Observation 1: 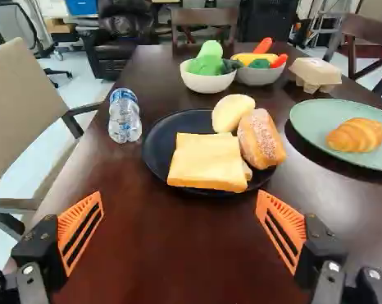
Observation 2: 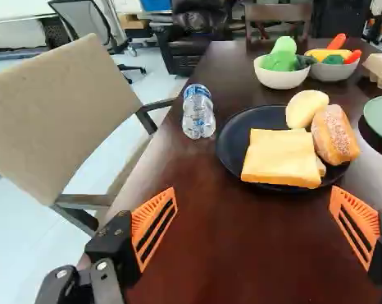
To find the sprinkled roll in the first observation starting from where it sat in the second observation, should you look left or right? Left
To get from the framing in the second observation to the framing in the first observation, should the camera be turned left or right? Right
